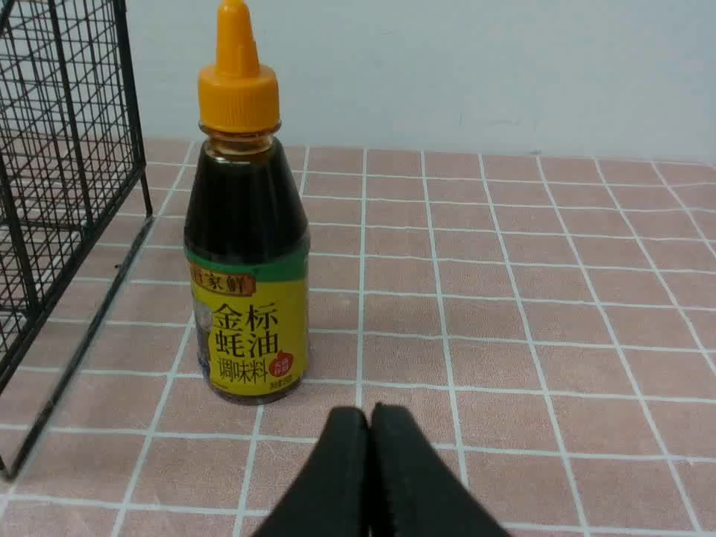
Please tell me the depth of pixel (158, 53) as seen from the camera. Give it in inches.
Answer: approximately 22 in
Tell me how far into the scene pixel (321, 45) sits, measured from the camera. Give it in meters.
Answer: approximately 0.57 m
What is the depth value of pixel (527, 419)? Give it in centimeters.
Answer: approximately 35 cm
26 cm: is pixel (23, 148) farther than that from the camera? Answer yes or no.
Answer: yes
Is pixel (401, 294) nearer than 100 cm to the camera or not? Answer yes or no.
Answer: yes
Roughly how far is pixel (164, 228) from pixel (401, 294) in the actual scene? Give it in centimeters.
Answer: approximately 18 cm
